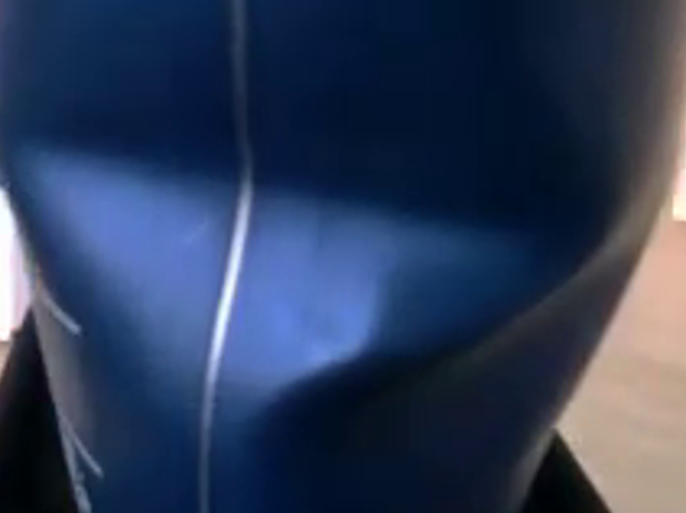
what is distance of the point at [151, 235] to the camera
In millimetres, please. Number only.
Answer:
52
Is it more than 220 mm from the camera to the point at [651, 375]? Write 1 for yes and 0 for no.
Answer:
1
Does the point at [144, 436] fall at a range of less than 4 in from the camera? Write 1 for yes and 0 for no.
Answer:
1
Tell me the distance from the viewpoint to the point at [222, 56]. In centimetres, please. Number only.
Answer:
4.6
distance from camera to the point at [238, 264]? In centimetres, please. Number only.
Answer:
5.2
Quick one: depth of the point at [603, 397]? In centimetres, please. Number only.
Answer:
38.4
